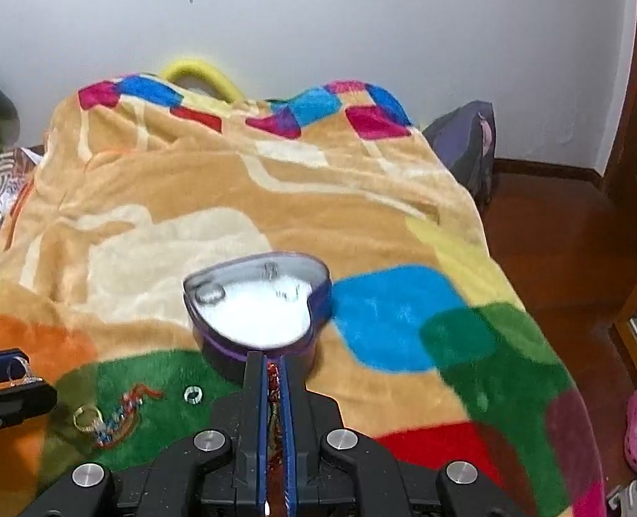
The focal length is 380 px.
[request] what is distance of pixel (134, 508) to the camera
(in inches) Roughly is fine.
[reply] Around 2 inches.
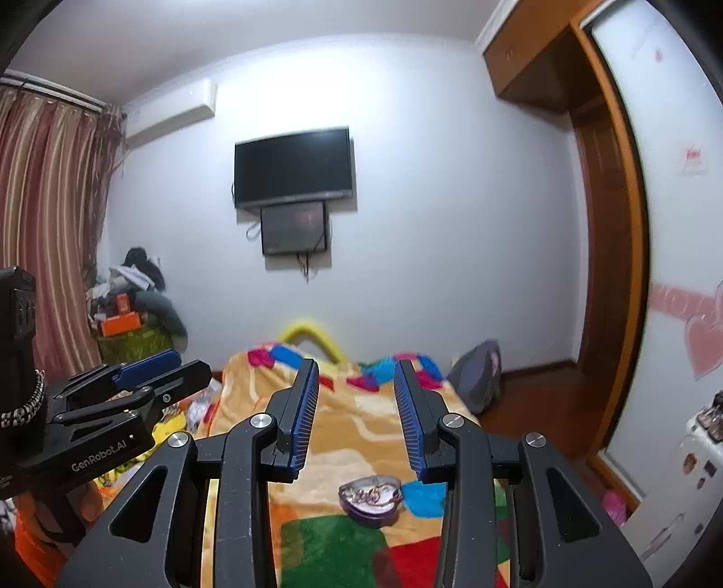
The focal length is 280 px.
[request] what is distance of pixel (547, 429) to the camera
(in inches) Roughly is fine.
[reply] Around 46 inches.
